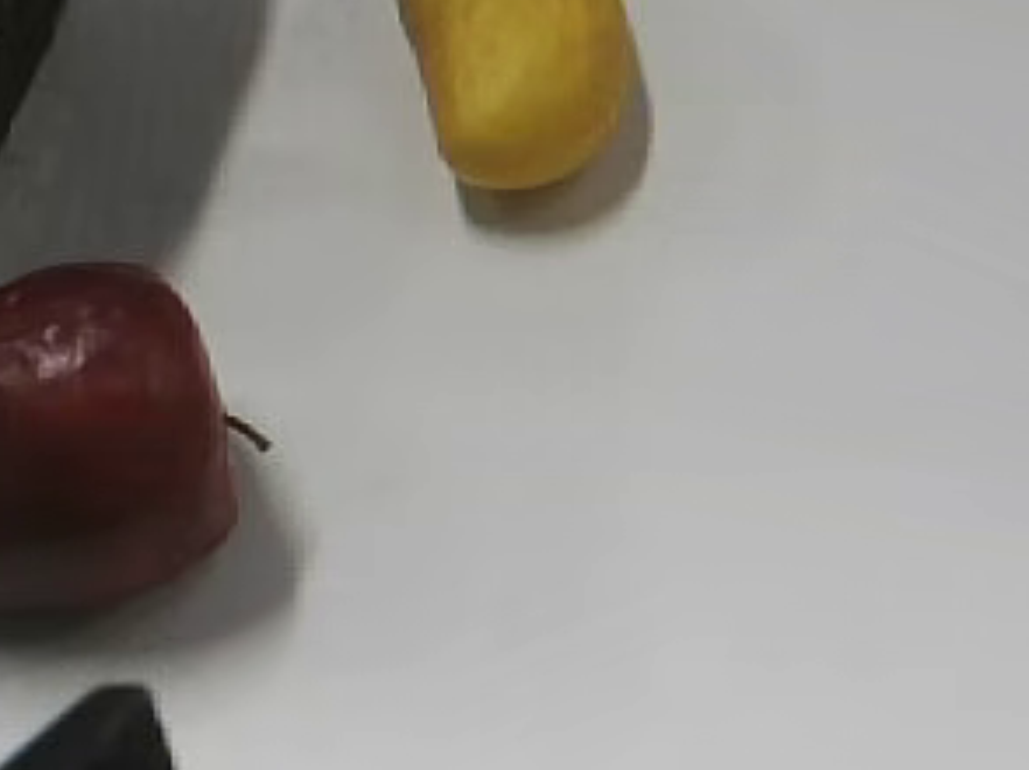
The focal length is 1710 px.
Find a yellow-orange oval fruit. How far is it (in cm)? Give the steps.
Location: (509, 19)
Edges: (416, 64), (625, 5)
Size in pixels = √((625 - 416)² + (64 - 5)²) = 217 px
Actual size ≈ 5.8 cm
Distance from the camera = focal length × actual size / size in pixels = 1710 × 5.8 / 217 = 45.7 cm
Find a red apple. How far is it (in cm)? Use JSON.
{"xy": [29, 435], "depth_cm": 33.1}
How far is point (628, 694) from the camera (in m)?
0.375
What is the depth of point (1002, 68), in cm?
51.6
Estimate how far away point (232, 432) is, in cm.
41.1
